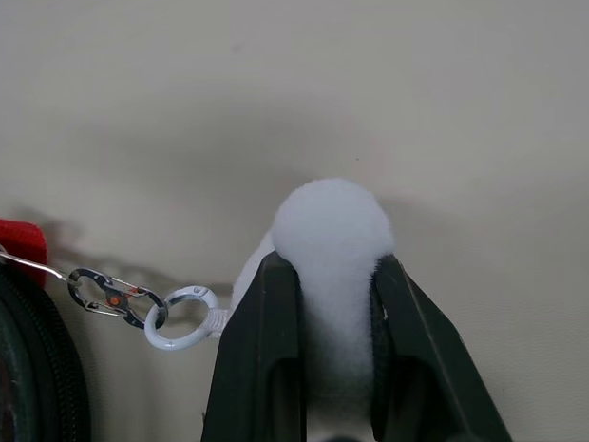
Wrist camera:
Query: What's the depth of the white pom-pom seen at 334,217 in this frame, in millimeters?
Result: Roughly 78 mm.
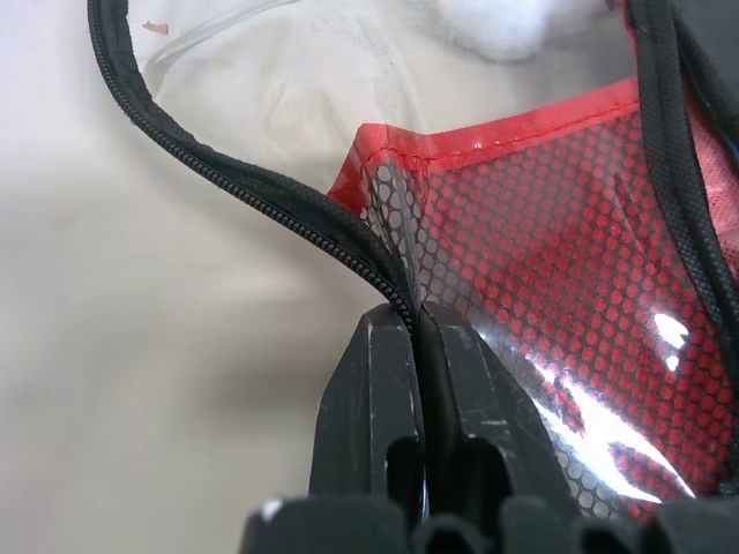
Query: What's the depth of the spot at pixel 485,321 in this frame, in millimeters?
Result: Roughly 109 mm.
